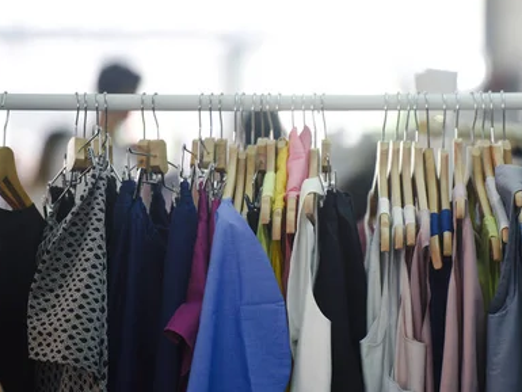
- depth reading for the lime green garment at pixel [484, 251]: 173cm.
